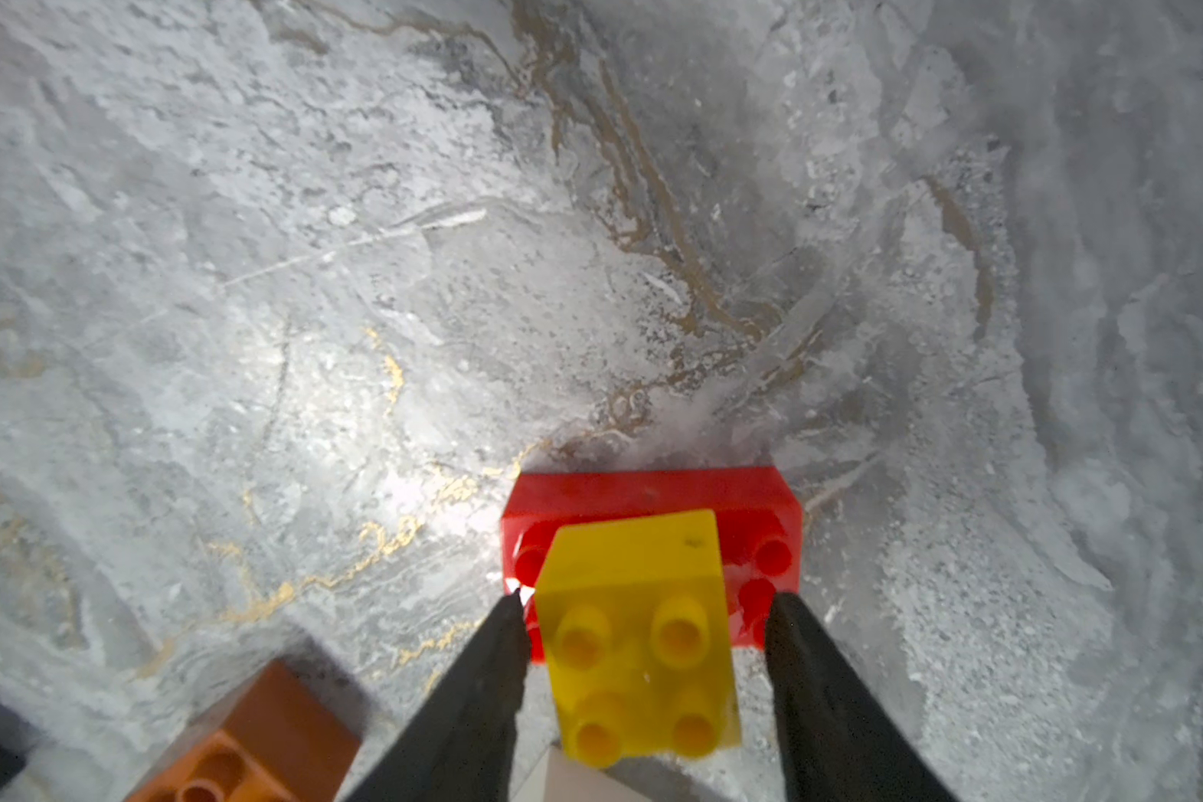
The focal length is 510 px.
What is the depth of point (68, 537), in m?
0.118
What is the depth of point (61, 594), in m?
0.120
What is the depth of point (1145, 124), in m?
0.120
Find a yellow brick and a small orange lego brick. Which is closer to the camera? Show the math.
Yellow brick: at (632, 596), depth ~ 8.4 cm
Small orange lego brick: at (270, 749), depth ~ 11.5 cm
Depths: 8.4 < 11.5
Closer to the camera: yellow brick
